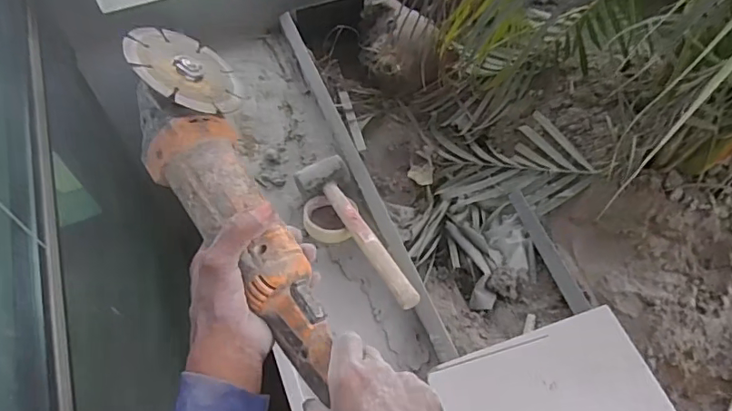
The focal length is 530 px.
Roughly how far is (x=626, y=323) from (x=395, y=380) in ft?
1.83

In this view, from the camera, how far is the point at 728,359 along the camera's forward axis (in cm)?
77.6

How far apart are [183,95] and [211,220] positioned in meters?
0.11

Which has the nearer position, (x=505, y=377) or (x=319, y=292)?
(x=505, y=377)

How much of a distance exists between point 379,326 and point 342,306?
6.2 centimetres

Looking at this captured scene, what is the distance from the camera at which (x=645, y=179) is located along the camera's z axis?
0.81 metres

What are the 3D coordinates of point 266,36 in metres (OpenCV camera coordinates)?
(-0.200, -0.337, 1.075)

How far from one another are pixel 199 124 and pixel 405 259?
395 mm

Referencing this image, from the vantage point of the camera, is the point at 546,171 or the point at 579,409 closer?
the point at 579,409

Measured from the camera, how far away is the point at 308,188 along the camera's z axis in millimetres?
820

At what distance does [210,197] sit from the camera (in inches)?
17.33

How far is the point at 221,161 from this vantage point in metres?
0.45

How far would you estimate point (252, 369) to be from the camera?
0.41m

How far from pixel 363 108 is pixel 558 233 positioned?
44.6cm

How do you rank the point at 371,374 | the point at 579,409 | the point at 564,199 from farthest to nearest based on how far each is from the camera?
the point at 564,199, the point at 579,409, the point at 371,374

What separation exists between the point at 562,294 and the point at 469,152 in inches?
12.68

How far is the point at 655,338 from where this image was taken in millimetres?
784

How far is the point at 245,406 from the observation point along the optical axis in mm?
384

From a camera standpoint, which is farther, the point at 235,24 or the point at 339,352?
the point at 235,24

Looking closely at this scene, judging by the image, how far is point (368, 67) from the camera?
1.06 meters

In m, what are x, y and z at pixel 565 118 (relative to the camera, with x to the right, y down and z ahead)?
(0.355, -0.155, 0.961)

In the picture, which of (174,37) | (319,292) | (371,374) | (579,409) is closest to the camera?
(371,374)

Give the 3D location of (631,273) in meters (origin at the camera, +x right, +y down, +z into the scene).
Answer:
(0.411, 0.106, 0.826)
